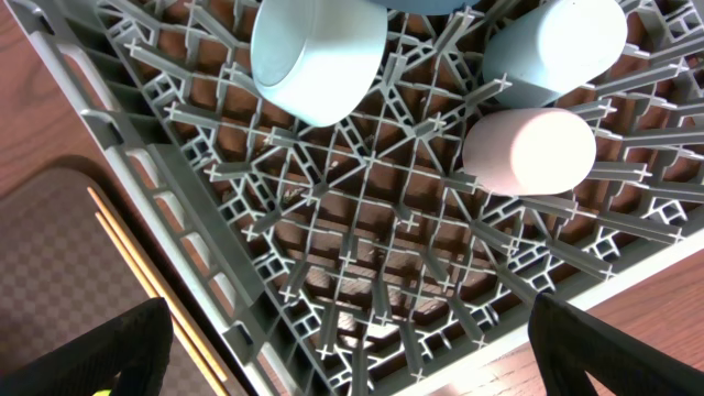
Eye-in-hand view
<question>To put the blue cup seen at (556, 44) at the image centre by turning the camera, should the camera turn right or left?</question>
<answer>right</answer>
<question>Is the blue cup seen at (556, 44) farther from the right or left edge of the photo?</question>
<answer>left</answer>
